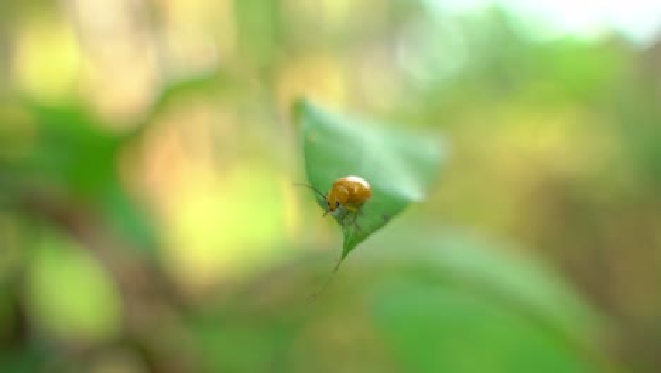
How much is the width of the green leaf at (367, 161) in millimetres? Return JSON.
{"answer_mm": 22}
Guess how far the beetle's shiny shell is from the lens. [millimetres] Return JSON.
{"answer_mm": 149}
